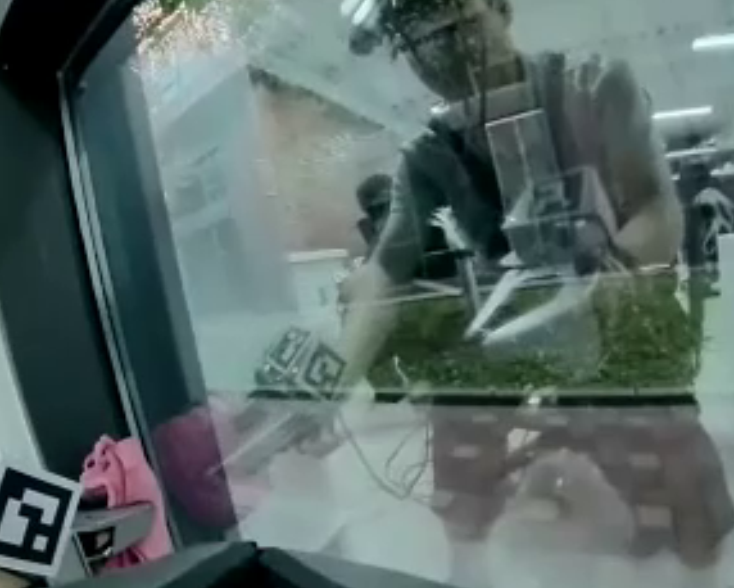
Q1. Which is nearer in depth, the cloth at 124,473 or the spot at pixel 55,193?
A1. cloth at 124,473

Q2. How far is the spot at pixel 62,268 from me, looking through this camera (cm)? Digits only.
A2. 30.9

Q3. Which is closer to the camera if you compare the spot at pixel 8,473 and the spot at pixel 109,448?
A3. spot at pixel 8,473

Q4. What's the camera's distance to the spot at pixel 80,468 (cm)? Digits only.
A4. 30.1

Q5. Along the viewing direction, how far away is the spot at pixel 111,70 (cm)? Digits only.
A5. 31.8

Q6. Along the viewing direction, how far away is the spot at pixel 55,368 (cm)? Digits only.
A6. 29.4

